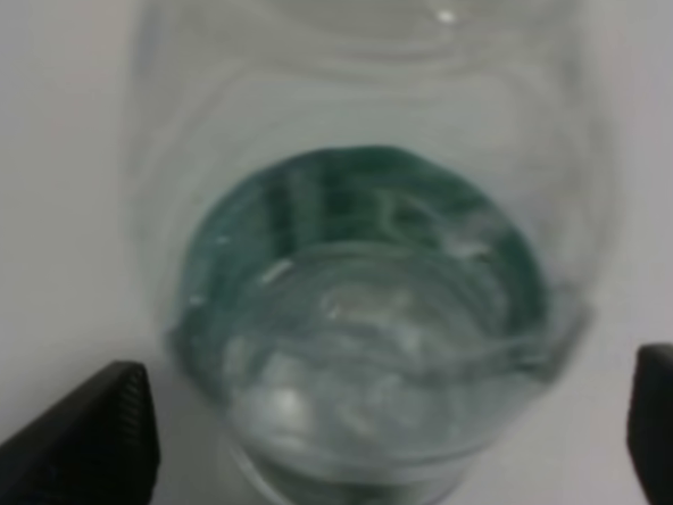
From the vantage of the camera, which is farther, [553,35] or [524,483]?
[553,35]

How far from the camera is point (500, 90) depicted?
0.757 ft

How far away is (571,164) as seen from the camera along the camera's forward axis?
215 mm

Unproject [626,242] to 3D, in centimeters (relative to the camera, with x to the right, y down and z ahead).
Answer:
(8.3, -0.3, 20.1)

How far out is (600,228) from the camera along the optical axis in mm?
203

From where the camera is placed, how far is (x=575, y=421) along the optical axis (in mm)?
171

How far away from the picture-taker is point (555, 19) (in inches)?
9.84

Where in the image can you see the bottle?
(364,314)

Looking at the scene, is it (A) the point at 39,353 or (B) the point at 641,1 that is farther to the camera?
(B) the point at 641,1

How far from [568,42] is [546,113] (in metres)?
0.04

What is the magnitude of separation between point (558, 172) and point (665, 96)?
0.177ft

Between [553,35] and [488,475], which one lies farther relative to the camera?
[553,35]

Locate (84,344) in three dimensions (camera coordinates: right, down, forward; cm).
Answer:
(-6.3, 2.3, 17.5)

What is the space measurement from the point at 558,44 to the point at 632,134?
4.4 cm

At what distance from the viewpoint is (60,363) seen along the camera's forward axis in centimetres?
17.2

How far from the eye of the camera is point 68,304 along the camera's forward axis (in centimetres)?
18.1

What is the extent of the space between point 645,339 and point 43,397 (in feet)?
0.50

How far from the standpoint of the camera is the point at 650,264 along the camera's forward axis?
19.7 centimetres
